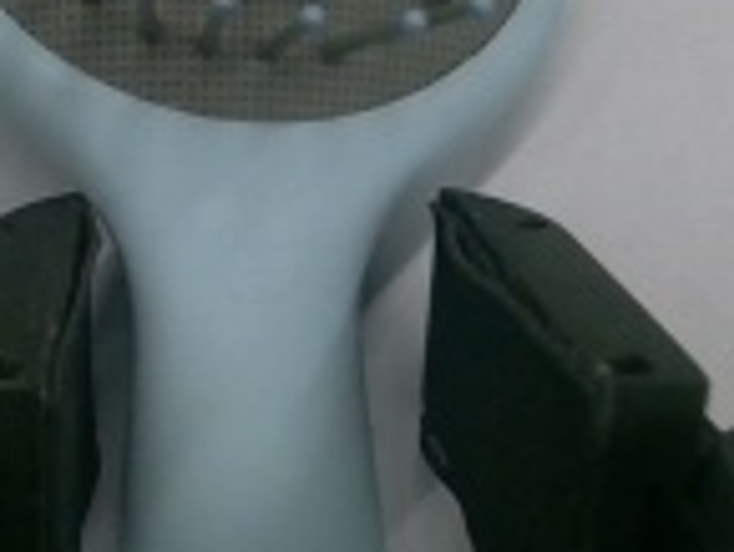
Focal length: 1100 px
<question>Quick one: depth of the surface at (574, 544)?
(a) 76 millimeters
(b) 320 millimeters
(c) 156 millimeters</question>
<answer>(a)</answer>
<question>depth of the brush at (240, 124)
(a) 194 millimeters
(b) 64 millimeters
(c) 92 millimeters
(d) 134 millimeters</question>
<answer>(c)</answer>
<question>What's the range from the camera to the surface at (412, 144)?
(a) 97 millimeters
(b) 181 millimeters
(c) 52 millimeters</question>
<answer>(a)</answer>
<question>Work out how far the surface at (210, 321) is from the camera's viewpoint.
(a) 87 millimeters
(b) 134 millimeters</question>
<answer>(a)</answer>
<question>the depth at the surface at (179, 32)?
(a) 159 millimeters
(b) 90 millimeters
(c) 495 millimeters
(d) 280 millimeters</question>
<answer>(b)</answer>
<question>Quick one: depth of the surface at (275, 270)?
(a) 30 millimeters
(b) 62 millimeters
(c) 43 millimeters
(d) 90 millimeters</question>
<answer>(d)</answer>
